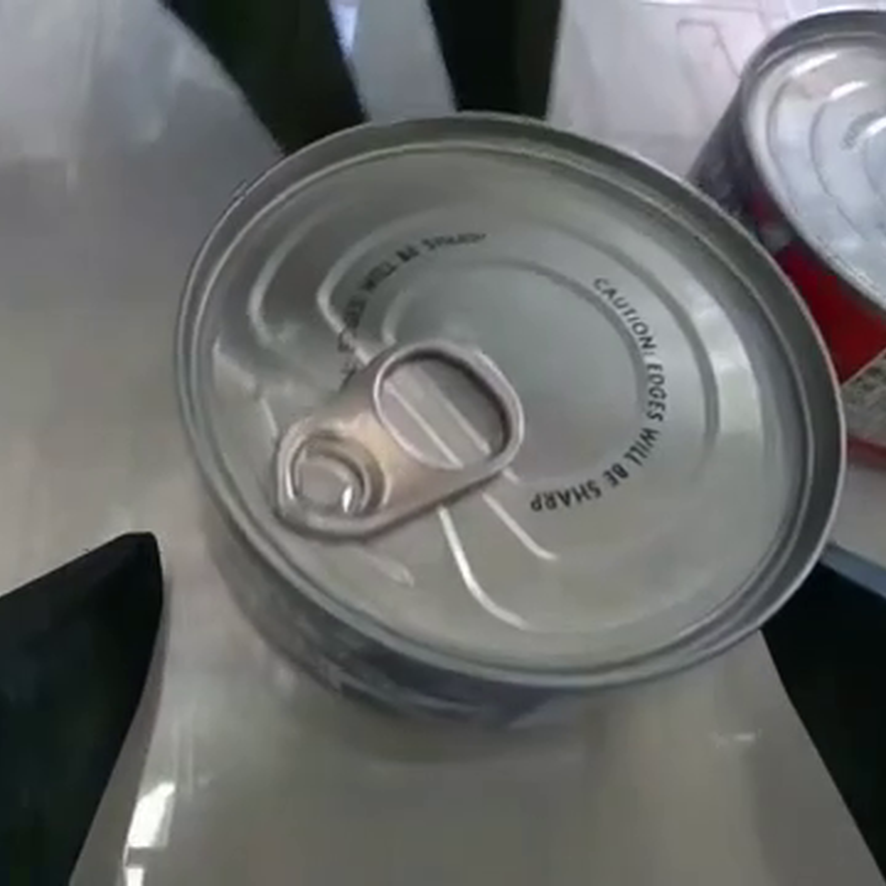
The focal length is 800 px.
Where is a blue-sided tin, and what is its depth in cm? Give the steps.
Position in the image: (508, 404)
Opposite edges: (205, 483), (815, 333)
Size in the image = √((815 - 205)² + (483 - 333)²) = 628 px
Actual size ≈ 7.6 cm
Depth = focal length · actual size / size in the image = 800 · 7.6 / 628 = 9.7 cm
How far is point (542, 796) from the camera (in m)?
0.111
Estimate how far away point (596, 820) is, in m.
0.111
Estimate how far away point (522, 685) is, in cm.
8.0
